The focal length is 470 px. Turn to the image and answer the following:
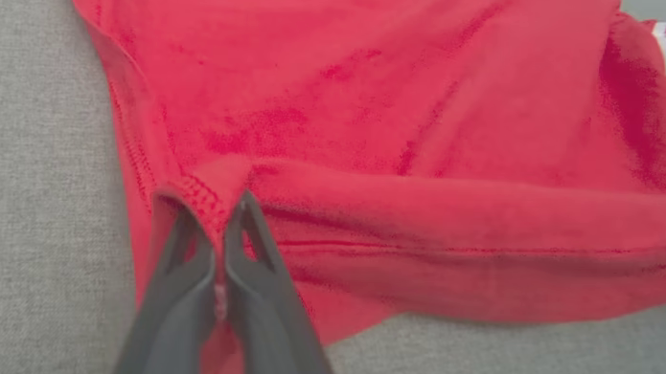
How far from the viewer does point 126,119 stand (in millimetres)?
179

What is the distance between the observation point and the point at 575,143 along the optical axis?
0.931 ft

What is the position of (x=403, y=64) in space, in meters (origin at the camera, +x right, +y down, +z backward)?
(0.037, -0.065, -0.262)

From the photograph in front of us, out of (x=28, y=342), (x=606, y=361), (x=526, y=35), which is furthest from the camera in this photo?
(x=526, y=35)

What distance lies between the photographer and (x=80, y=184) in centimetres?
16.1

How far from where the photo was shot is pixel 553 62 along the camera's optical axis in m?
0.306

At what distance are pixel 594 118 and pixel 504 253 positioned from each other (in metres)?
0.168

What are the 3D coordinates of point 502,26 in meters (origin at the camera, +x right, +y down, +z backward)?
(0.101, -0.098, -0.309)

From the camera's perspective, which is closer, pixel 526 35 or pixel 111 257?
pixel 111 257

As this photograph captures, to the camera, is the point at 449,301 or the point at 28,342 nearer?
the point at 28,342

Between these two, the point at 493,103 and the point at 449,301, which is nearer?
the point at 449,301

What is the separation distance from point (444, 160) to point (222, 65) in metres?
0.113

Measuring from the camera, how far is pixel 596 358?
0.744ft

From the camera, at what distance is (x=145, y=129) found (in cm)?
17.4

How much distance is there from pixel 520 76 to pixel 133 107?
0.706 feet

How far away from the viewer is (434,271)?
0.184 m

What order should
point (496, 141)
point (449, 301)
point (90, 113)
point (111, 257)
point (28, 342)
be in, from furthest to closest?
1. point (496, 141)
2. point (449, 301)
3. point (90, 113)
4. point (111, 257)
5. point (28, 342)

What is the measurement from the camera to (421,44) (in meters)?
0.274

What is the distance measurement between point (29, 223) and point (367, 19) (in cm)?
20.6

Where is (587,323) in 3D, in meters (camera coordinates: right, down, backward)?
(0.110, 0.060, -0.233)

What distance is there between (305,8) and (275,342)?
22.3 cm

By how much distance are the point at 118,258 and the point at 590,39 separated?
0.319 m

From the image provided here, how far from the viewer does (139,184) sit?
0.535 feet
